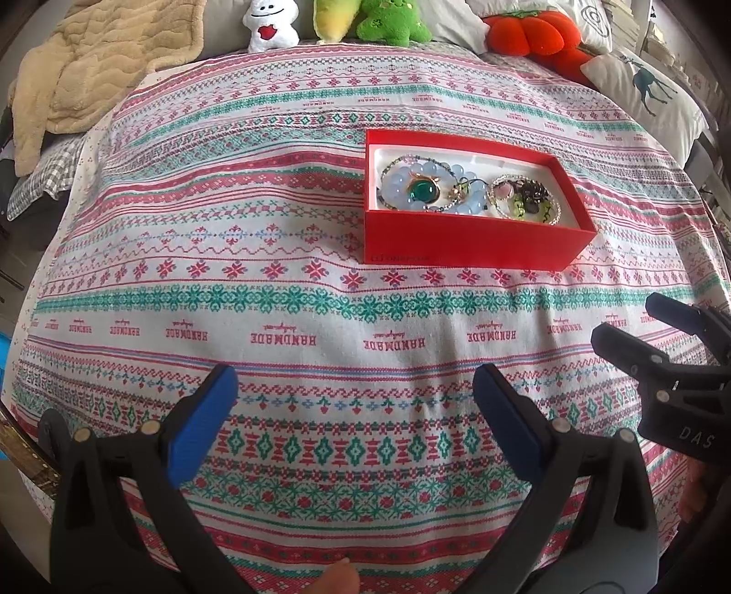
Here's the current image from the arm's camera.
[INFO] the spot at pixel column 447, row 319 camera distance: 175mm.
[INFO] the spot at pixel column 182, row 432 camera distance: 62mm.
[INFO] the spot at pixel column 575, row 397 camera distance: 143mm.
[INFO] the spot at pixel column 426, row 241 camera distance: 175mm.
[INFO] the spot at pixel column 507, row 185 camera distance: 186mm.
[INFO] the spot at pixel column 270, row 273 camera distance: 182mm.
